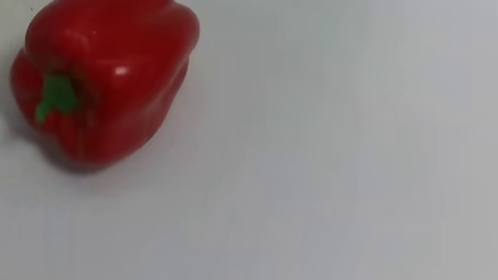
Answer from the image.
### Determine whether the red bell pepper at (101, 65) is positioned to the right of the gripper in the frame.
no

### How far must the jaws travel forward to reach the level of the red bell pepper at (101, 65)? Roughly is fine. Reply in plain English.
Estimated 237 mm.

